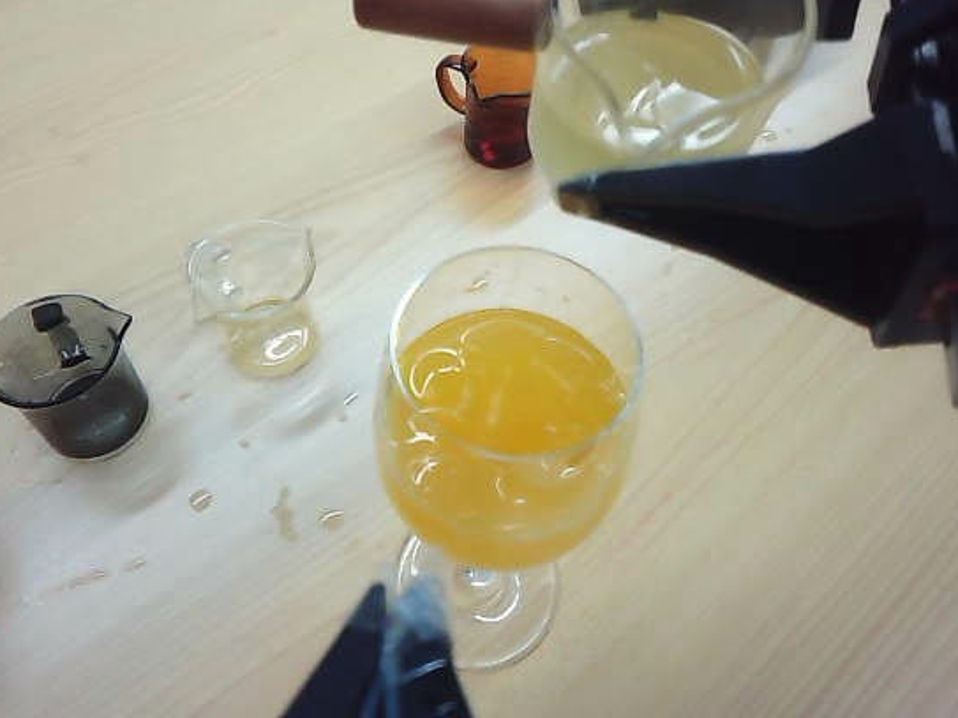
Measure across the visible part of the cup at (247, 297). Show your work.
Physical span: about 6.1 cm
Edges: (193, 297), (304, 297)
Span in pixels = 304 - 193 = 111 px
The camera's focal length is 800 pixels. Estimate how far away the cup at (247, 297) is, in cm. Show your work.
Depth = focal length * physical span / span in pixels = 800 * 6.1 / 111 = 44.0 cm
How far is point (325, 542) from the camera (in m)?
0.371
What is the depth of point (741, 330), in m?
0.453
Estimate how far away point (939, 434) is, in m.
0.420
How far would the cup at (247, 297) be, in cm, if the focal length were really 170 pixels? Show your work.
Depth = focal length * physical span / span in pixels = 170 * 6.1 / 111 = 9.3 cm
